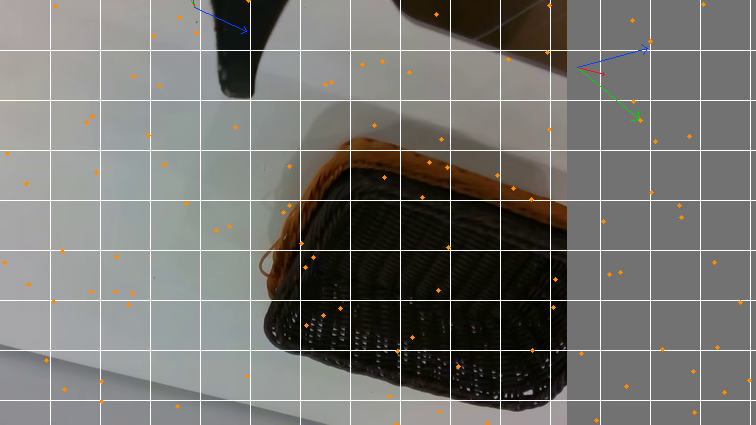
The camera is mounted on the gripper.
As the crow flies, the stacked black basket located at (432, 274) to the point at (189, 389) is 393 millimetres.
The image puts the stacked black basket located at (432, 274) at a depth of 598 millimetres.
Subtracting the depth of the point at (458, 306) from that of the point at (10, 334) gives 102 millimetres.
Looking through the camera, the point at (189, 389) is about 770 millimetres away.
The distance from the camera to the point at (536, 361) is 561 millimetres.
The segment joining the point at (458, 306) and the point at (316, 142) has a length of 257 millimetres.
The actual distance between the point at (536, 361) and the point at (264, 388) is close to 364 millimetres.
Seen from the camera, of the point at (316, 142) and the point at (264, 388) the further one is the point at (264, 388).
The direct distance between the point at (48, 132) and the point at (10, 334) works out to 327 millimetres.
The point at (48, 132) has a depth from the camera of 542 millimetres.
